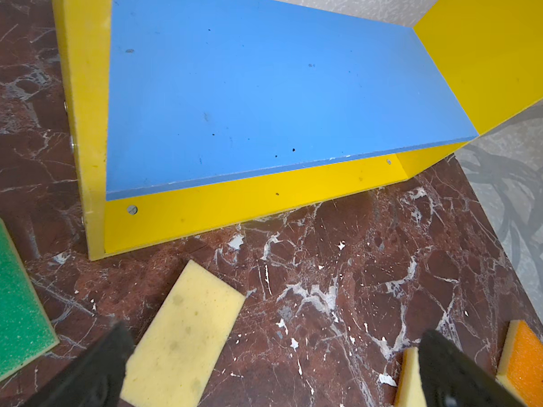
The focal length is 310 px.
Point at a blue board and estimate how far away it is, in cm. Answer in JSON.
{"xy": [253, 86], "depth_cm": 28.2}
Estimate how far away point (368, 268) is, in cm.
43.4
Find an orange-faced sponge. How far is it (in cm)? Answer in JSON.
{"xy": [524, 364], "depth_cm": 46.1}
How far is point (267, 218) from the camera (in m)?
0.398
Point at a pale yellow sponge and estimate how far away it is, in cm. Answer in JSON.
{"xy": [169, 366], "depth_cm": 26.4}
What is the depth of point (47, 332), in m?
0.242
